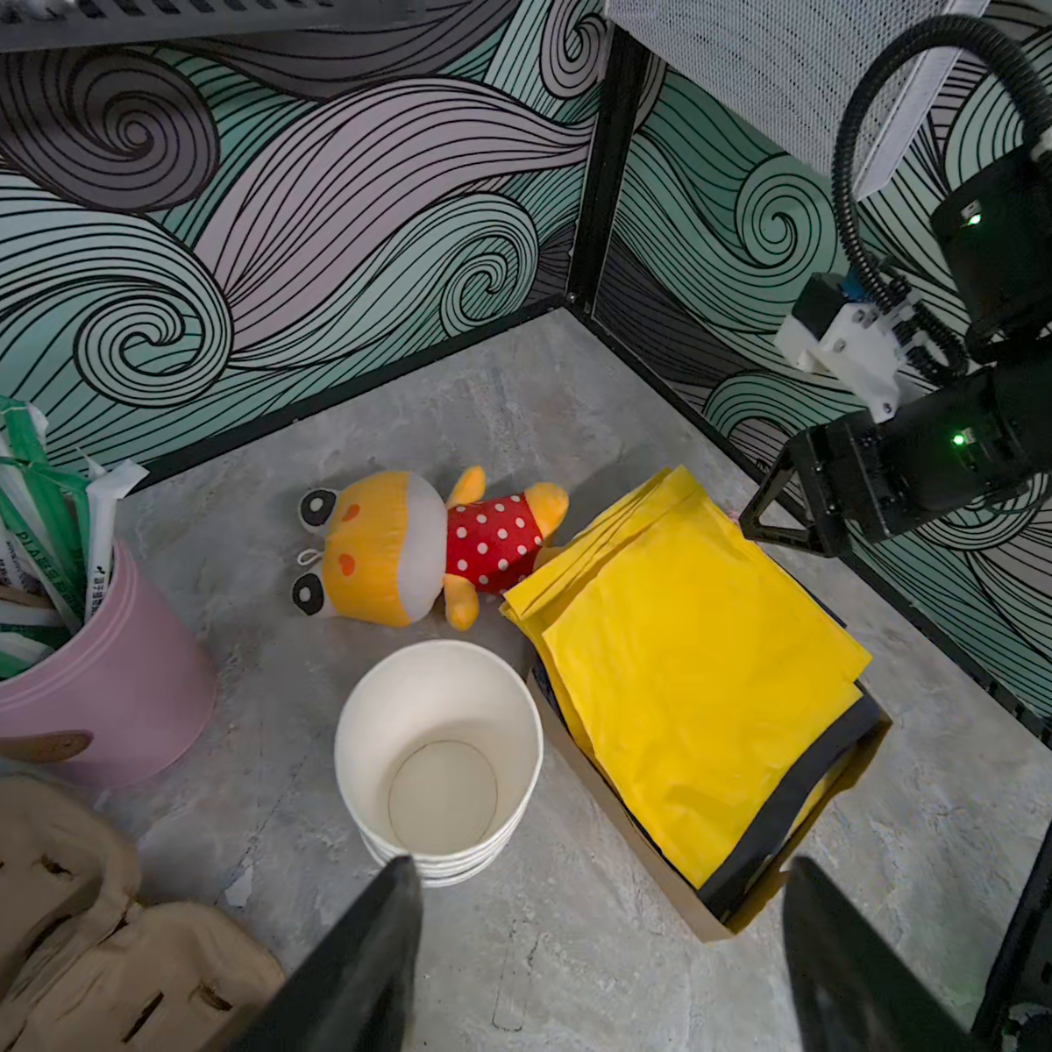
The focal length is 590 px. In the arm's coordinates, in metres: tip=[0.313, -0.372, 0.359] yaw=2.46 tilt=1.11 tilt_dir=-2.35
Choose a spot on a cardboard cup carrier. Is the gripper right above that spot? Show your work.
Cardboard cup carrier: at (2, 919)
Where the gripper would land: (492, 973)
Error right in the picture ≈ -0.263 m
Error up in the picture ≈ 0.022 m
Picture right, in the arm's axes = (cos(yaw), sin(yaw)) = (cos(2.46), sin(2.46)) = (-0.777, 0.630)
Picture up, in the arm's axes = (-sin(yaw), cos(yaw)) = (-0.630, -0.777)
Move = error right * picture right + error up * picture up = -0.263 * (-0.777, 0.630) + 0.022 * (-0.630, -0.777) = (0.190, -0.183) m
New position = tip + move = (0.313, -0.372) + (0.190, -0.183) = (0.503, -0.555) m
Distance to move = sqrt(0.190^2 + (-0.183)^2) = 0.264 m
Lined up (within 0.02 m)? 0.264 >= 0.02, so no
